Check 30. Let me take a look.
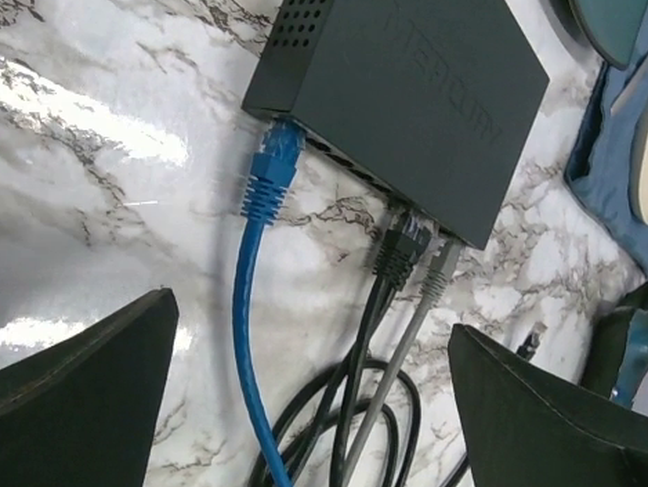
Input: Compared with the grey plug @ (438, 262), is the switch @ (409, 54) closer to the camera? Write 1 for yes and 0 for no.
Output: 1
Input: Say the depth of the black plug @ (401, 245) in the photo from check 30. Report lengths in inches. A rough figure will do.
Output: I'd estimate 10 inches.
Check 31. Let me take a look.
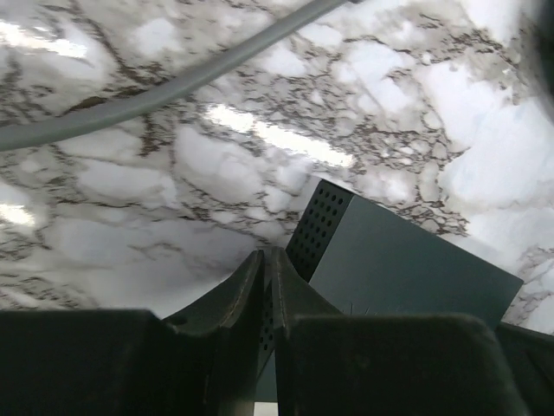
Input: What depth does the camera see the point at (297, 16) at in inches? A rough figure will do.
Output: About 5 inches from the camera.
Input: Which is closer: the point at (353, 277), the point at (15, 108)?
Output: The closer one is the point at (15, 108).
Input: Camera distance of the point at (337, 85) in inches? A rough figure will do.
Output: About 6 inches.
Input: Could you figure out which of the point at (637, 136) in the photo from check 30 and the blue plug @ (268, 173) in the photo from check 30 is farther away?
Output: Probably the point at (637, 136) in the photo from check 30.
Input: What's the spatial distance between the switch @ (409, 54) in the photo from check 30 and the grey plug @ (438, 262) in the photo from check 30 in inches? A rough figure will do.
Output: Close to 4 inches.
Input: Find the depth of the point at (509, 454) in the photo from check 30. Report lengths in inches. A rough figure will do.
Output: That's 4 inches.
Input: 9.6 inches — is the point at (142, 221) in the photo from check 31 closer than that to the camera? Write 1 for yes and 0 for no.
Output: 1
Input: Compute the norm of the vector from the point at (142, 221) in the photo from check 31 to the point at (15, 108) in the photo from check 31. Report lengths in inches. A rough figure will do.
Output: Roughly 2 inches in a straight line.
